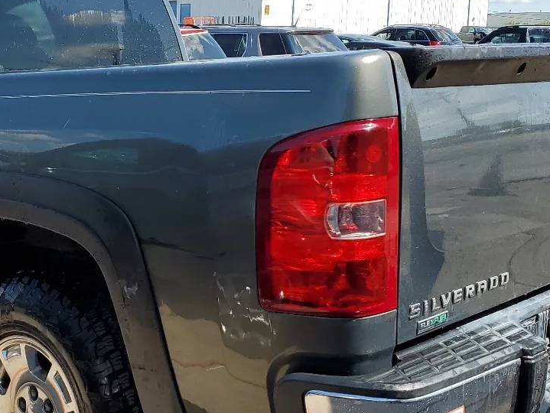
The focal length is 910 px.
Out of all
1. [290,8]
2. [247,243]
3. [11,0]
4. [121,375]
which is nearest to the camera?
[247,243]

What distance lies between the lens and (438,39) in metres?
26.1

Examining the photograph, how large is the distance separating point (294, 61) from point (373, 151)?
11.5 inches

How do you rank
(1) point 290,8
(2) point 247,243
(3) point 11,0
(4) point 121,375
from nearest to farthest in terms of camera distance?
(2) point 247,243, (4) point 121,375, (3) point 11,0, (1) point 290,8

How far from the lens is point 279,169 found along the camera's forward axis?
215cm

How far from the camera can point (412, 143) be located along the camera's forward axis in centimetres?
223

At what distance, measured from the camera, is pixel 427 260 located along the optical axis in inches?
91.1

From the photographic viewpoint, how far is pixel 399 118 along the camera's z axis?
219 cm

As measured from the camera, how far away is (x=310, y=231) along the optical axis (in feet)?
7.05

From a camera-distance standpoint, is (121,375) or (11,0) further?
(11,0)

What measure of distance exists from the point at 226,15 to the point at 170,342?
143 feet

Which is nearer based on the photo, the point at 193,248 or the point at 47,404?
the point at 193,248

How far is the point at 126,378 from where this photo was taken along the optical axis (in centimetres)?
259

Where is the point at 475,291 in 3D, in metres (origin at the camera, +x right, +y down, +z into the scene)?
(0.53, 0.22, 2.51)

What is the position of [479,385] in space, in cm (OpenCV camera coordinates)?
(49, 44, 231)

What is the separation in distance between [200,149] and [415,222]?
55 centimetres

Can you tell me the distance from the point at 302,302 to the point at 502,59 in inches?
33.2

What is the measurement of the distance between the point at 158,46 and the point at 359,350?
105 inches

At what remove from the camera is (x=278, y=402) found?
2.21 meters

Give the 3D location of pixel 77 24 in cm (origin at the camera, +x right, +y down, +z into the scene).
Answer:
(-89, -83, 404)

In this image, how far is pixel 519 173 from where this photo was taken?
259 cm

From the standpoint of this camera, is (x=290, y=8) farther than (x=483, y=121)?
Yes

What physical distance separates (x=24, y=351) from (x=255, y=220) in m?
1.07
